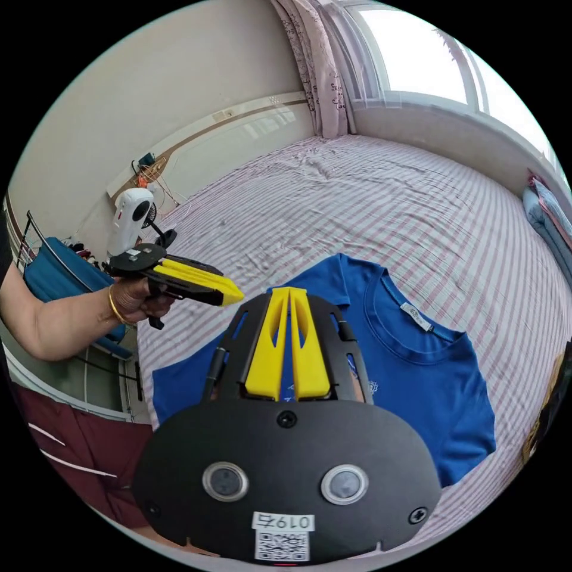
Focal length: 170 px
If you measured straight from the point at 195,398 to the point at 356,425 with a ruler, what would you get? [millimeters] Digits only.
508
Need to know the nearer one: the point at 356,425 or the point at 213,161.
point at 356,425
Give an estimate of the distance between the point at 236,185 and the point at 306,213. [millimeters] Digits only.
905
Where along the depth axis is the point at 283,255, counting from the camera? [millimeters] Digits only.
599
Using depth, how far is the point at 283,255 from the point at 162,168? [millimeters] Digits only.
1575
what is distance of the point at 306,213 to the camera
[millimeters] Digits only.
695
